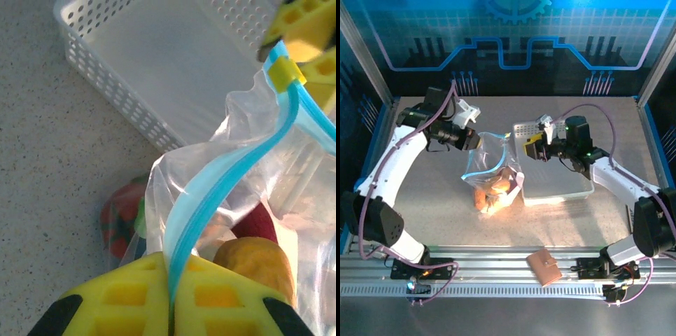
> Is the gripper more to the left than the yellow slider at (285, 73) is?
yes
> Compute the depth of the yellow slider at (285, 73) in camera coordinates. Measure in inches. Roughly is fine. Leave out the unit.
4
